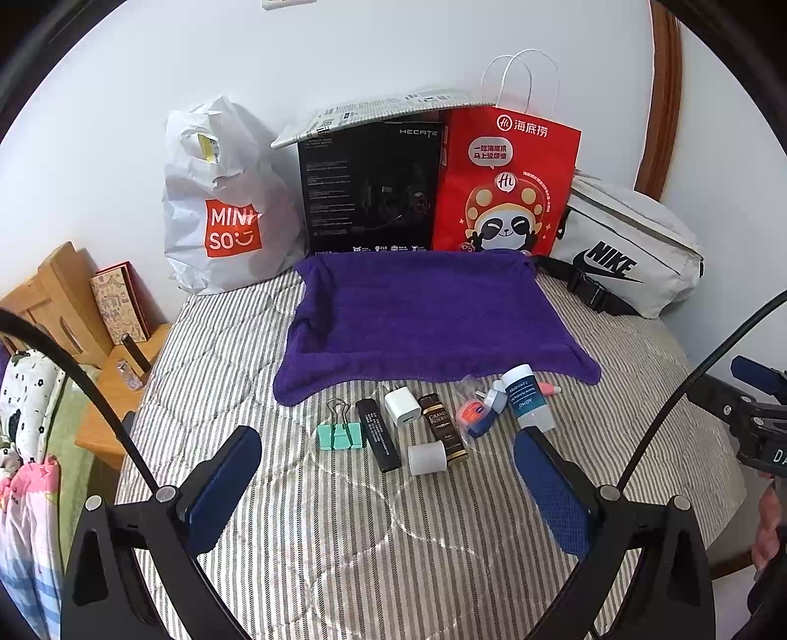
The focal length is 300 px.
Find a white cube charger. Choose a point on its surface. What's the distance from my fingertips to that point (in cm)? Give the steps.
Where the fingertips would meet: at (387, 420), depth ≈ 13.1 cm
White cube charger: at (402, 406), depth ≈ 28.9 cm
Ahead = object depth - fingertip depth = 28.9 - 13.1 = 15.8 cm
Right of the fingertips ≈ 1.4 cm
Down from the fingertips ≈ 2.8 cm
Straight-line distance = √(ahead² + right² + down²) = √(15.8² + 1.4² + 2.8²) = 16.1 cm
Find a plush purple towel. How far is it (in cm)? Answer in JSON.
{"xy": [423, 315], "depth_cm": 40.5}
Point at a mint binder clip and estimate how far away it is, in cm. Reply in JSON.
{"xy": [341, 433], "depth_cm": 27.9}
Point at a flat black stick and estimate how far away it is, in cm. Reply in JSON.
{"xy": [377, 436], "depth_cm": 28.1}
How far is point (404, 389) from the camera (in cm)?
30.2
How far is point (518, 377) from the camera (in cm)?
28.9
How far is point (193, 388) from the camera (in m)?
0.320
